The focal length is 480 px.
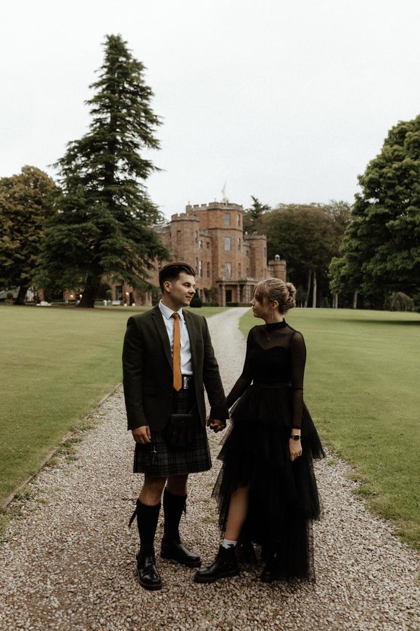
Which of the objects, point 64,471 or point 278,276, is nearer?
point 64,471

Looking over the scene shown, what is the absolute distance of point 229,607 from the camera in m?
2.84

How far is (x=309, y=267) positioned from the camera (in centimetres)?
6750

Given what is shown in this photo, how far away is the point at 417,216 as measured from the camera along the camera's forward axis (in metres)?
28.3

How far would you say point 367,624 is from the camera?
269 cm

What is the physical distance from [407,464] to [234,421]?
3.12 metres

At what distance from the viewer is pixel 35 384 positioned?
9.52 meters

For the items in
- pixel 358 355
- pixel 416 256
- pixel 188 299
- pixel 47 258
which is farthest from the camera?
pixel 47 258

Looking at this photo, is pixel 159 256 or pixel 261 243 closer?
pixel 159 256

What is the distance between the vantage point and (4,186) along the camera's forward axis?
42875 mm

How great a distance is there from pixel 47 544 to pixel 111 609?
3.33ft

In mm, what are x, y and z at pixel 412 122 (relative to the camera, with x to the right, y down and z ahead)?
(13533, -12906, 32281)

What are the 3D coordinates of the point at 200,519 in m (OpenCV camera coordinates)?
(-0.08, 1.70, 4.03)

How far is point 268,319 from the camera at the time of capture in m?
3.35

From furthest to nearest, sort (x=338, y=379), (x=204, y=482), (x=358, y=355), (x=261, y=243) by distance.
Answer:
(x=261, y=243) > (x=358, y=355) > (x=338, y=379) > (x=204, y=482)

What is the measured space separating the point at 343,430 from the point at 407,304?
52059mm

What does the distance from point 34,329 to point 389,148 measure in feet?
81.0

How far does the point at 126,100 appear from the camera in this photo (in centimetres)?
3666

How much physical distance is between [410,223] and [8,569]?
29.8 metres

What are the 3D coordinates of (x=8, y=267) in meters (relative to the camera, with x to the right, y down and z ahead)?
(-16.93, -4.07, 40.62)

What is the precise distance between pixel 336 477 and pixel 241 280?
181 ft

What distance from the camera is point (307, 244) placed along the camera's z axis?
67.1 m
